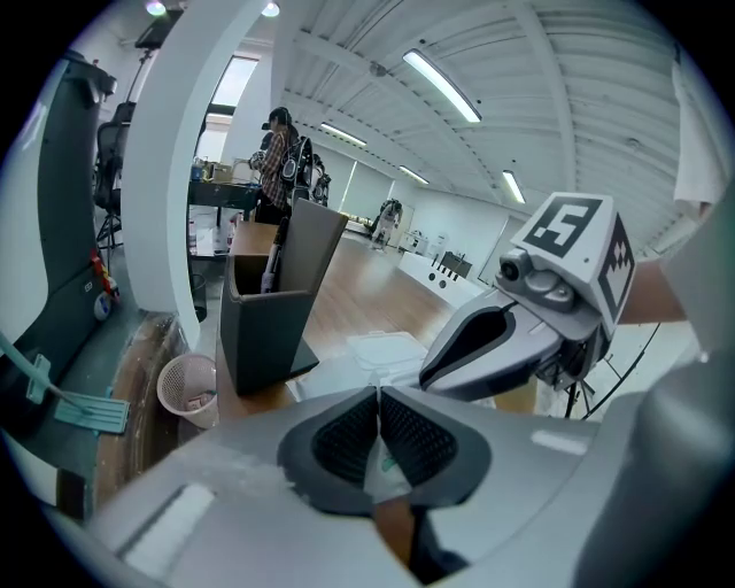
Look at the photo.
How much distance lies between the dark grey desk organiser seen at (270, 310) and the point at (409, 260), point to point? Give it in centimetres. 256.3
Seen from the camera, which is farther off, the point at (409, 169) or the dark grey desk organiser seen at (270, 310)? point at (409, 169)
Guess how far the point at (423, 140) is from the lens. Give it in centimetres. 274.0
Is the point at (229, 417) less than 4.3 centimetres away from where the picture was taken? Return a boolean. False
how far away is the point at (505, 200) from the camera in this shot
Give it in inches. 132.4
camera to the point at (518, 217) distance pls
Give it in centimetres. 333.6
